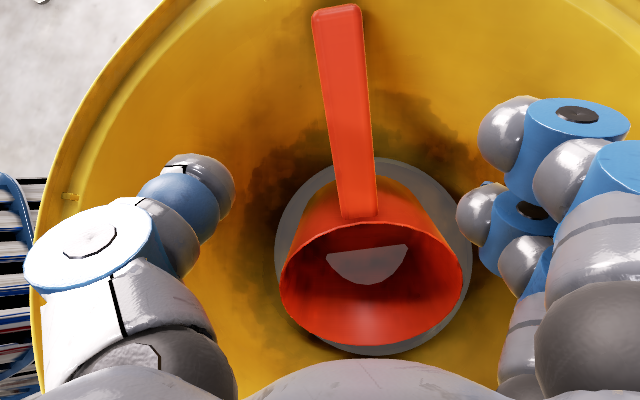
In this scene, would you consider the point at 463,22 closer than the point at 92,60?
Yes

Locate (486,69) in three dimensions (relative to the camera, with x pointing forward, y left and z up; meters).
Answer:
(0.196, -0.095, 0.075)

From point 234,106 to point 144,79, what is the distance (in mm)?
64

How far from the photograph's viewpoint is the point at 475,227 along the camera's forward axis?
0.110 m

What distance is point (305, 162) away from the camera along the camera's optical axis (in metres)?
0.347

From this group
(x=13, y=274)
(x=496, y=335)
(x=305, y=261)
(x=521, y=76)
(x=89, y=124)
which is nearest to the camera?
(x=89, y=124)

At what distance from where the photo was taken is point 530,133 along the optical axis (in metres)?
0.084

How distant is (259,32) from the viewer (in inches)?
7.36

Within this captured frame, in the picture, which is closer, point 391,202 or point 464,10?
point 464,10

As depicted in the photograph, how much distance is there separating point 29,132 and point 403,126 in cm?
115.2

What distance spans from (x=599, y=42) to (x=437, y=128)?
0.455 ft

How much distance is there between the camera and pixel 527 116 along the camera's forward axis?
8.5 centimetres

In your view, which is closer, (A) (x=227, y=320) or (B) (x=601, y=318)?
(B) (x=601, y=318)

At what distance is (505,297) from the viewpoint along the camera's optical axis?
26.9cm

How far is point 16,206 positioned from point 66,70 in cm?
69.9

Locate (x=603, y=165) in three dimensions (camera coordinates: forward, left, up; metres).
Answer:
(0.065, -0.054, 0.007)

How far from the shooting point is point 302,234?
0.262 metres

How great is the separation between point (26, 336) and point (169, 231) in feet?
1.835

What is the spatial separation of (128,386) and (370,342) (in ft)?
0.977

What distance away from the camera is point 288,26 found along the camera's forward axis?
0.190 metres

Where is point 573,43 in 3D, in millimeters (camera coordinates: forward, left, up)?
(151, -111, 69)

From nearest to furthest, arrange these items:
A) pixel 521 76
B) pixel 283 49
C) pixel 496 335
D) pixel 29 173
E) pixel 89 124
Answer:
1. pixel 89 124
2. pixel 521 76
3. pixel 283 49
4. pixel 496 335
5. pixel 29 173

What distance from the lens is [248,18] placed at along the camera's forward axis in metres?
0.177
